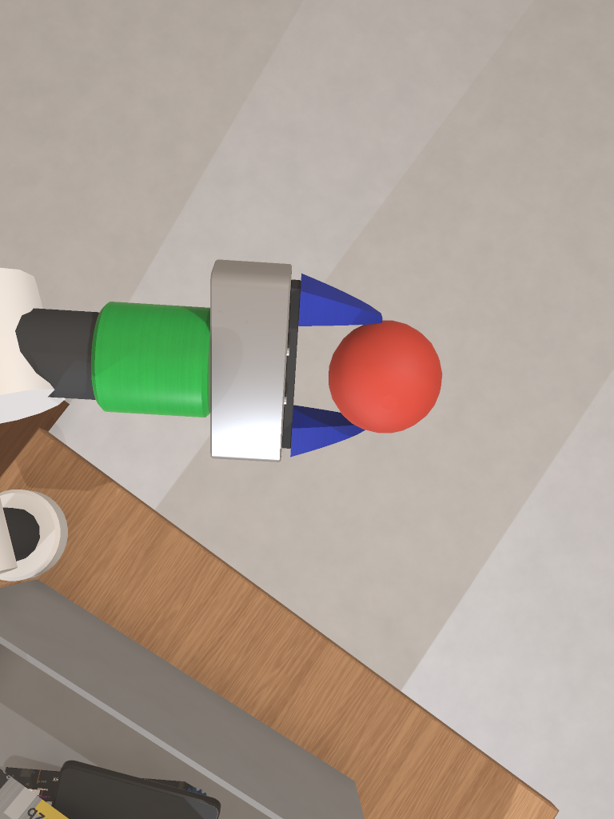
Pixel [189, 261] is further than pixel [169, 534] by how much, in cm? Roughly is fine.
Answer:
About 78 centimeters
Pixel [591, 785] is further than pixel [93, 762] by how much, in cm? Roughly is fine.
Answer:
About 68 centimeters
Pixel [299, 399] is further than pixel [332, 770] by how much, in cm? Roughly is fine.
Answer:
About 79 centimeters
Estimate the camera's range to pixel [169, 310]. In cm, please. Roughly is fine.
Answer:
About 45 centimeters
